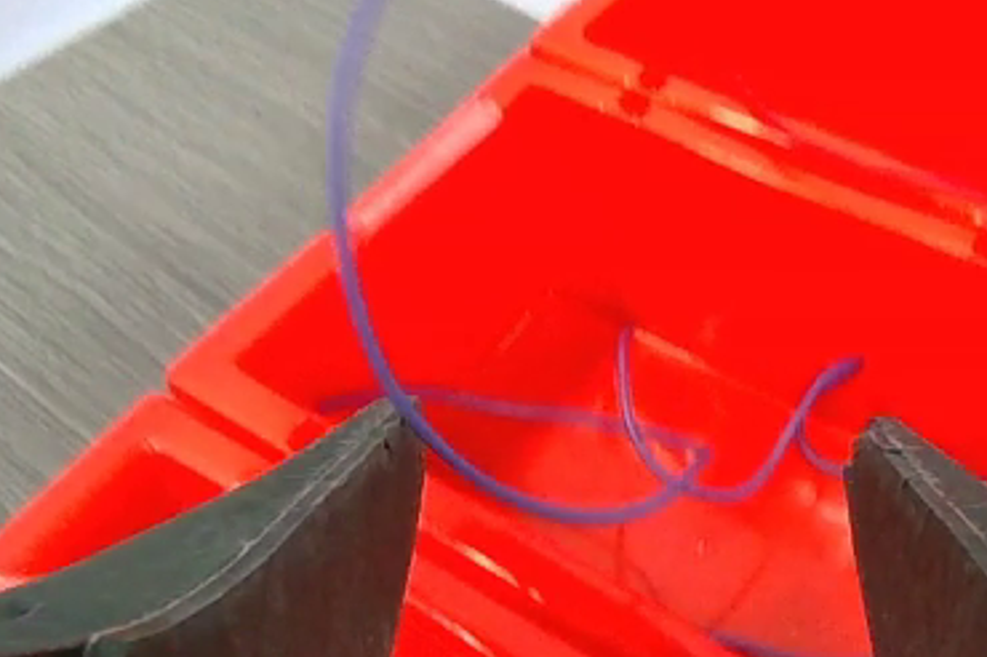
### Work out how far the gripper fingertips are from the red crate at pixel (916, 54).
My estimate: 0.227 m.

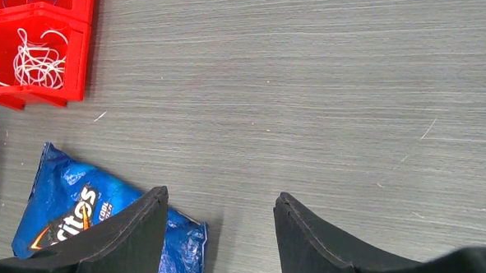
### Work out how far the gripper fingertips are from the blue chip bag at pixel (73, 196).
My estimate: 0.360 m.

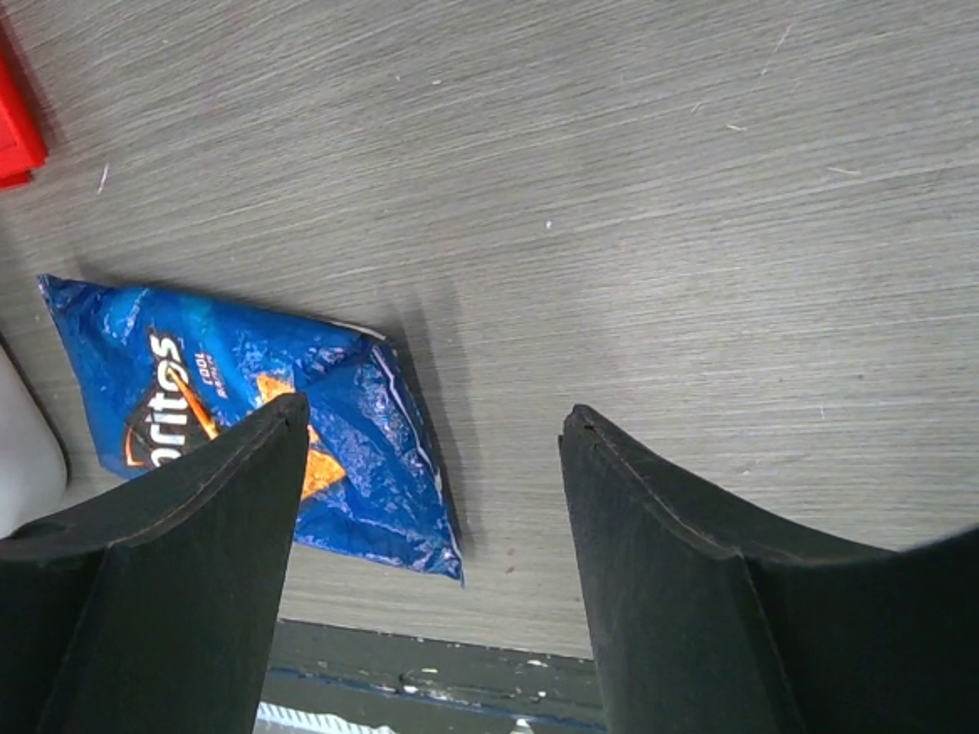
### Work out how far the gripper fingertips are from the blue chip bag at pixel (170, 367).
My estimate: 0.355 m.

